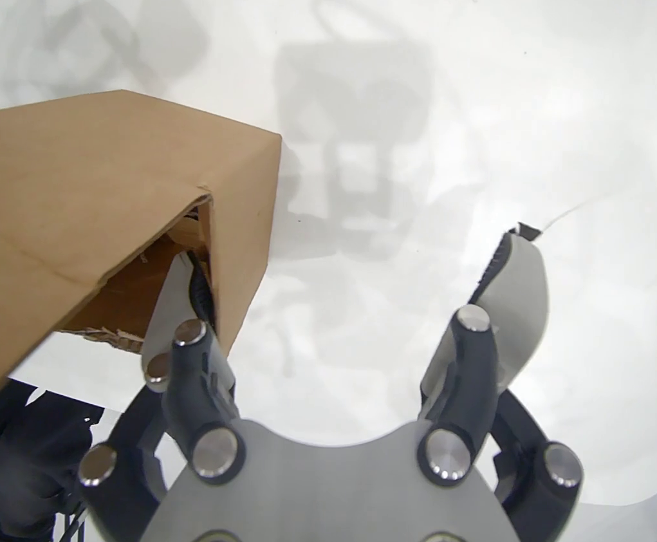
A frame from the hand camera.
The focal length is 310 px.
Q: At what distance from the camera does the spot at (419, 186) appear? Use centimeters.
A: 15.2 centimeters.
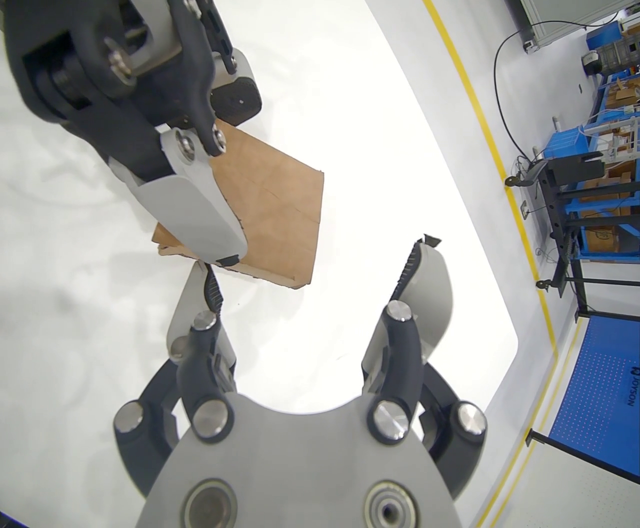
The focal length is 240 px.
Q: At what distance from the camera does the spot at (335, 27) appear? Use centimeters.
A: 24.8 centimeters.
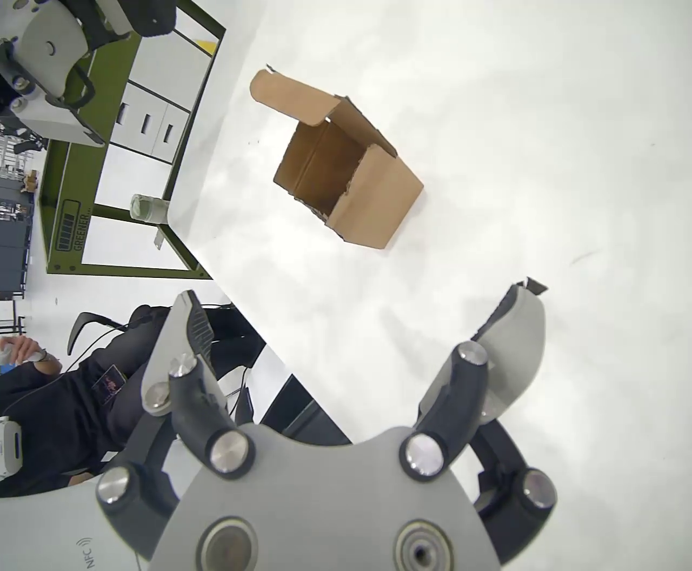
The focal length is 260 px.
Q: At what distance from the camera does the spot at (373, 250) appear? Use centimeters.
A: 30.0 centimeters.
